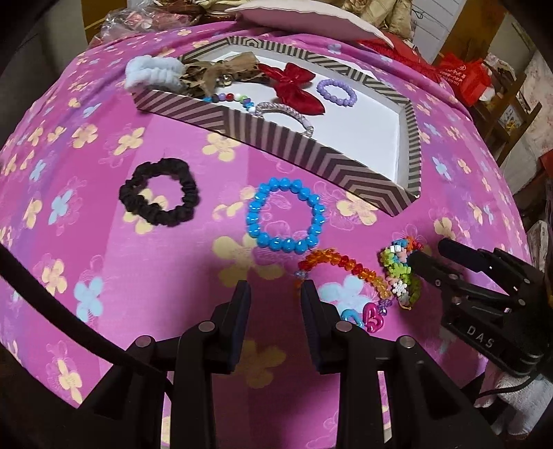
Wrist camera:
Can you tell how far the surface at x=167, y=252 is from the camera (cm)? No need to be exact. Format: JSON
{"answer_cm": 14}
